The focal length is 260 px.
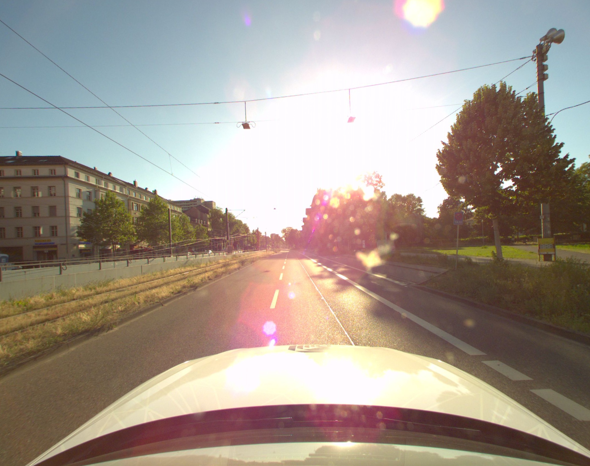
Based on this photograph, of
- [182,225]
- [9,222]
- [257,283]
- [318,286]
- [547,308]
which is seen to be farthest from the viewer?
[182,225]

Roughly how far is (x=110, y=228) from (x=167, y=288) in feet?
148

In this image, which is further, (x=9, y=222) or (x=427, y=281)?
(x=9, y=222)

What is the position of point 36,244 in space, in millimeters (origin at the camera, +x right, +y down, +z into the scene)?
(-43769, 2120, 46690)

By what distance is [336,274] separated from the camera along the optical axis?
13897 millimetres

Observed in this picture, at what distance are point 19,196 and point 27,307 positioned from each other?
56114mm

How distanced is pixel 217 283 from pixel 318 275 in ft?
17.0

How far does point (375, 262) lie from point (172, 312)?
17.8m

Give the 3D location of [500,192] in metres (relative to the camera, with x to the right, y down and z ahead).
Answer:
(8.69, -1.67, 10.73)

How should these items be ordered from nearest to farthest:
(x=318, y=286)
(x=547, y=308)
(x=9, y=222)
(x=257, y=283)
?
1. (x=547, y=308)
2. (x=318, y=286)
3. (x=257, y=283)
4. (x=9, y=222)

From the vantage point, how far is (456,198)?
11558 millimetres

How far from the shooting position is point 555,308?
504cm

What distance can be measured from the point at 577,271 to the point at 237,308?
30.9 ft

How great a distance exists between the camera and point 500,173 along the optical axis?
987cm

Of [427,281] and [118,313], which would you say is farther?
[427,281]

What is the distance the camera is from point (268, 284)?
10.7 m

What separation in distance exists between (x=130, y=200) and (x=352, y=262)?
60205 mm

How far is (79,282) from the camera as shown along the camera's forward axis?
1072cm

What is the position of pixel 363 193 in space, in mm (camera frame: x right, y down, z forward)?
(16751, -9439, 62870)

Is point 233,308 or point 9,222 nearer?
point 233,308

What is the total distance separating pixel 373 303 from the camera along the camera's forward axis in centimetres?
681

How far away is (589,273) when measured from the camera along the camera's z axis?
6.02m

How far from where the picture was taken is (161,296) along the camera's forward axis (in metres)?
7.73
